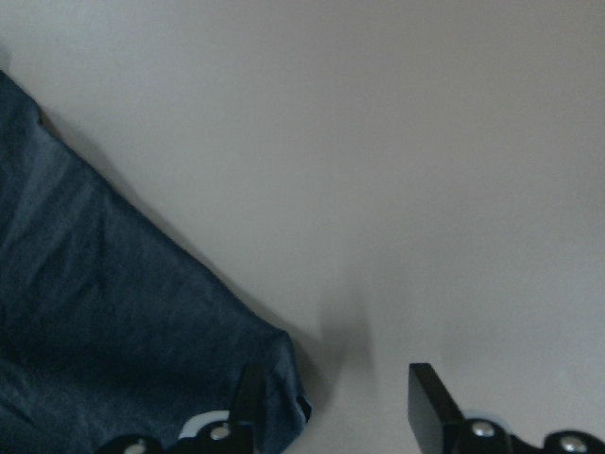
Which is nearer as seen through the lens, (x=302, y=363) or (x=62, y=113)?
(x=302, y=363)

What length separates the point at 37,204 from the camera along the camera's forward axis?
0.190 m

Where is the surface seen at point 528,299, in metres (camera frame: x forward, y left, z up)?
(0.163, -0.084, -0.028)

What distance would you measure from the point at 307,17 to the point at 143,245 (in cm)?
12.4

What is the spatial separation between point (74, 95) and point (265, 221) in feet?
0.368

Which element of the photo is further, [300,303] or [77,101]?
[77,101]

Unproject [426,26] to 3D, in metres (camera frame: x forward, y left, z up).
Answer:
(0.189, -0.053, 0.086)

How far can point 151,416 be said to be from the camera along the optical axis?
165 millimetres

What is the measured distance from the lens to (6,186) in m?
0.193

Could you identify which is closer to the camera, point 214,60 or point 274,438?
point 274,438

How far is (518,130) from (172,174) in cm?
14.5

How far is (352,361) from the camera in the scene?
0.548 feet

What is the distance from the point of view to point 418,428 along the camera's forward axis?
0.129m

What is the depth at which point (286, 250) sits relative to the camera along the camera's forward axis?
178 mm

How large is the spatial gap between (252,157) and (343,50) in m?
0.062

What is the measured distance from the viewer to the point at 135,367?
174mm

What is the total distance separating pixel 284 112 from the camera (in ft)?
0.623

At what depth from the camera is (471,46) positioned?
184 millimetres

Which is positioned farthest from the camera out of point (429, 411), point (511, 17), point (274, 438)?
point (511, 17)

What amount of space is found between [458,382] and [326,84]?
0.131 m

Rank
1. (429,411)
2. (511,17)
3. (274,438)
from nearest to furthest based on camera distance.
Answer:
1. (429,411)
2. (274,438)
3. (511,17)

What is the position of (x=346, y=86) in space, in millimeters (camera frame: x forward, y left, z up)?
(189, -18, 60)

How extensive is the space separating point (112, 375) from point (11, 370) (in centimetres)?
4.3
